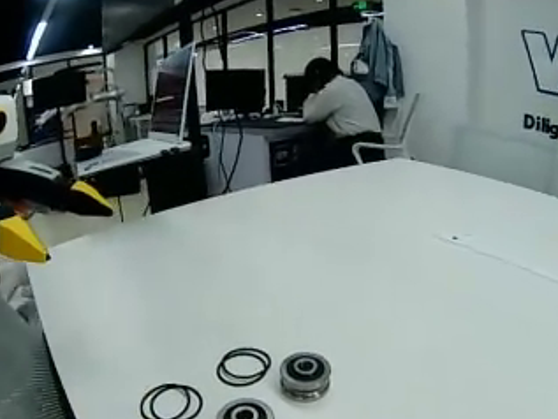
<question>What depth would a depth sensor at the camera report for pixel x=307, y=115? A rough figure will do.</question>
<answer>7 ft.</answer>
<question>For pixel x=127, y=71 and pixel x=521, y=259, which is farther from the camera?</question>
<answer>Pixel x=127, y=71.</answer>
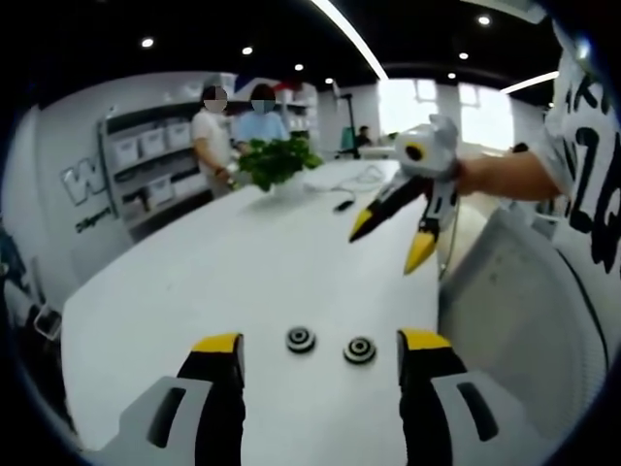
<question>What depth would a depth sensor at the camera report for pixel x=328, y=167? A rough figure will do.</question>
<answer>5 ft.</answer>
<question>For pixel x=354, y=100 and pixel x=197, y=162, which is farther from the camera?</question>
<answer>Pixel x=354, y=100.</answer>
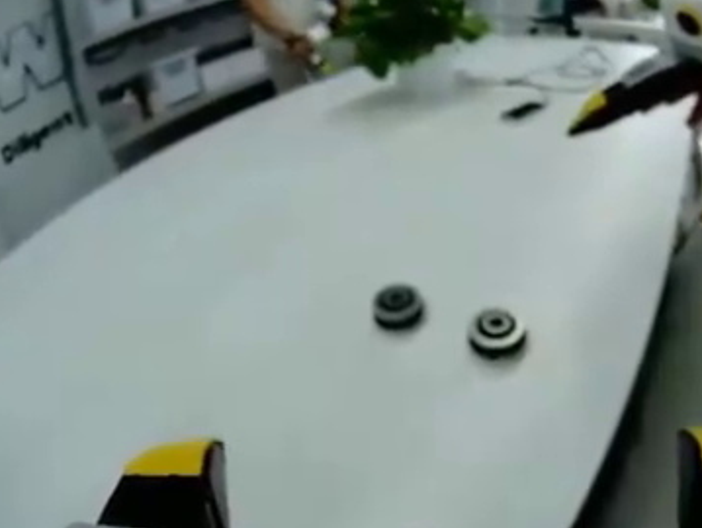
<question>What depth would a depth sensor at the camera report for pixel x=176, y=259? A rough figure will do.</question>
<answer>2 ft.</answer>
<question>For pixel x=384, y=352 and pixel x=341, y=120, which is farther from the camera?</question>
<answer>Pixel x=341, y=120.</answer>
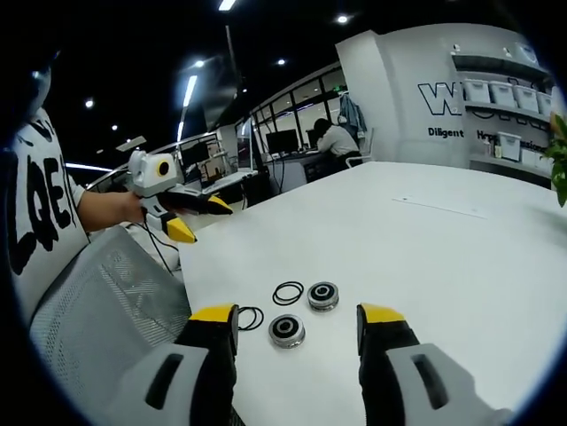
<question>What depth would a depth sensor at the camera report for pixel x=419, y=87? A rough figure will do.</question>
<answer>5 ft.</answer>
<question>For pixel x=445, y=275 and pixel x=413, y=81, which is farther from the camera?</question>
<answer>Pixel x=413, y=81.</answer>
